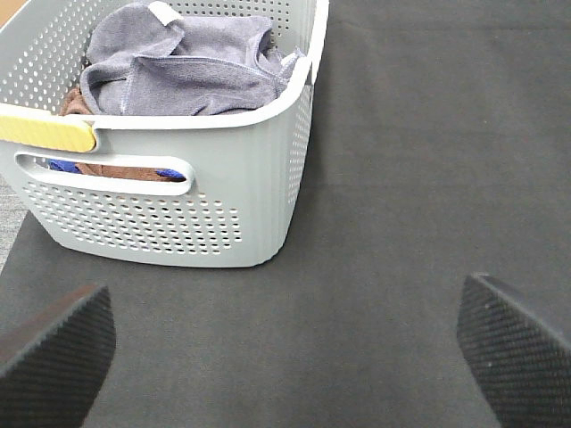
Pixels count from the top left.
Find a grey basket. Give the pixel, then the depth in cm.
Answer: x=177, y=224, 34.4 centimetres
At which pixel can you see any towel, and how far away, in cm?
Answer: x=177, y=67, 43.0 centimetres
